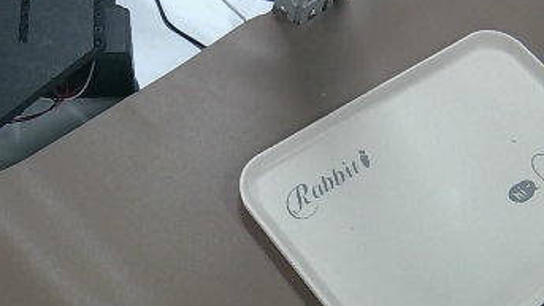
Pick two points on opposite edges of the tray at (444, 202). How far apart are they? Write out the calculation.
Real size ~ 22.2 cm
Edges: (373, 91), (540, 304)
Size in pixels = sqrt((540 - 373)**2 + (304 - 91)**2) = 271 px
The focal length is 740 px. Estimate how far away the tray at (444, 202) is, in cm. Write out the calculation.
Depth = focal length * real size / size in pixels = 740 * 22.2 / 271 = 60.6 cm
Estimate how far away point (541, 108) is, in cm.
64.3
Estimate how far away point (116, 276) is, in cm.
53.4
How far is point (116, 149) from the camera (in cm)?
58.3
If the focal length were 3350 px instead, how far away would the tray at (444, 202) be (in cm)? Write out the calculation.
Depth = focal length * real size / size in pixels = 3350 * 22.2 / 271 = 274.4 cm
